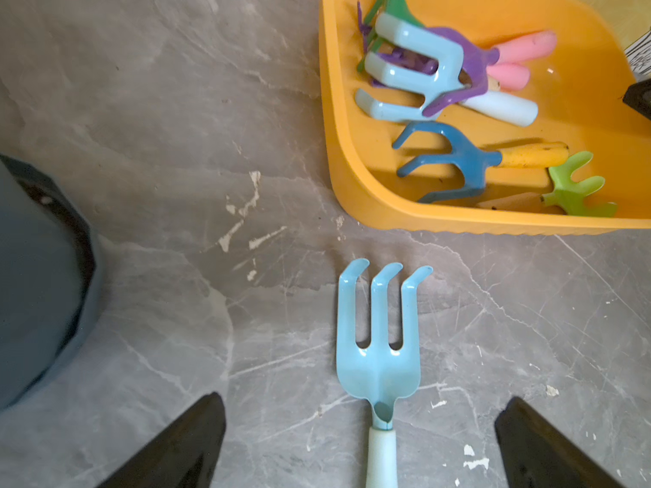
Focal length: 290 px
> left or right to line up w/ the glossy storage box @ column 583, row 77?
right
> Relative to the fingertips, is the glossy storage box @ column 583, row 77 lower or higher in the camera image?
Higher.
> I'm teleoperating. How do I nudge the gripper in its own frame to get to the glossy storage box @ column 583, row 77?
277 mm right, 105 mm up and 337 mm forward.
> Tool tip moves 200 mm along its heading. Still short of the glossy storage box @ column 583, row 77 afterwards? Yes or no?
Yes.
